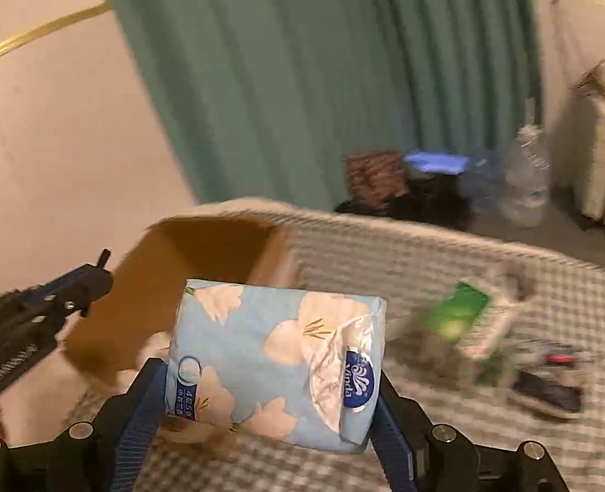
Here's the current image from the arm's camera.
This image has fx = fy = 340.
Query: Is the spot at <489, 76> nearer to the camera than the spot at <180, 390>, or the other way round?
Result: spot at <180, 390>
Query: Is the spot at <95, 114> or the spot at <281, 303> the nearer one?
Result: spot at <281, 303>
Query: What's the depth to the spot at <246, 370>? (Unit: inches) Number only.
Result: 3.7
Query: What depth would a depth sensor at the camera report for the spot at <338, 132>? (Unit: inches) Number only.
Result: 53.6
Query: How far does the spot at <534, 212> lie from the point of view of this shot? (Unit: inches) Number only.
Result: 50.5
